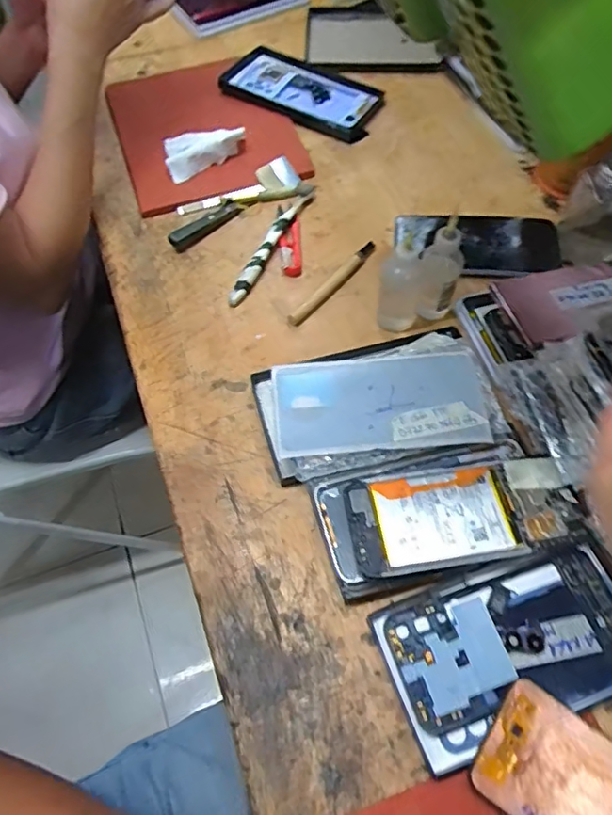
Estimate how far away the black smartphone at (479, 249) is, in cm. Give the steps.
Edge pixels: (392, 243), (560, 249)
Physical size across the line of sight: about 16.4 cm
Size in the image = sqrt((560 - 392)^2 + (249 - 243)^2) = 168 px
Focal length: about 580 px
Distance = focal length * physical size / size in the image = 580 * 16.4 / 168 = 56.6 cm
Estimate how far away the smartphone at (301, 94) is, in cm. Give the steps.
Edge pixels: (229, 68), (370, 120)
Physical size across the line of sight: about 18.9 cm
Size in the image = sqrt((370 - 229)^2 + (120 - 68)^2) = 150 px
Distance = focal length * physical size / size in the image = 580 * 18.9 / 150 = 73.1 cm
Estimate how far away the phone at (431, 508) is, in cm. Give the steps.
Edge pixels: (326, 544), (568, 485)
Physical size across the line of sight: about 18.1 cm
Size in the image = sqrt((568 - 326)^2 + (544 - 485)^2) = 249 px
Distance = focal length * physical size / size in the image = 580 * 18.1 / 249 = 42.2 cm
